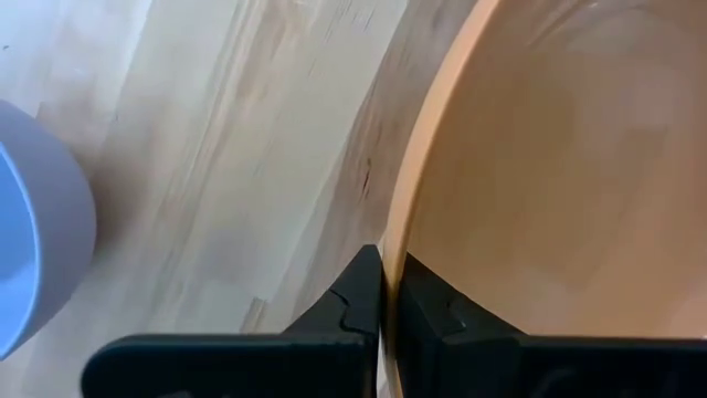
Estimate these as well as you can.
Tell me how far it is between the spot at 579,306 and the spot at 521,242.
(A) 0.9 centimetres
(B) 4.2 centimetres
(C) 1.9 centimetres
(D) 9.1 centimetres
(B)

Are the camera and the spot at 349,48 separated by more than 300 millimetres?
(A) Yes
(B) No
(B)

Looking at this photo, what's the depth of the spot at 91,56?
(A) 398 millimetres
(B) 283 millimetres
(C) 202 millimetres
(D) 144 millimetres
(C)

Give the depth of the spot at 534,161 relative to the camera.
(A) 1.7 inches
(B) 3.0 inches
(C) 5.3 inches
(C)

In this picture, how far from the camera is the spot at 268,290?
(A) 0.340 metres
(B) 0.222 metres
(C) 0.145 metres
(B)

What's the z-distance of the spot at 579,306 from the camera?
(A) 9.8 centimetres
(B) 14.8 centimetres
(B)

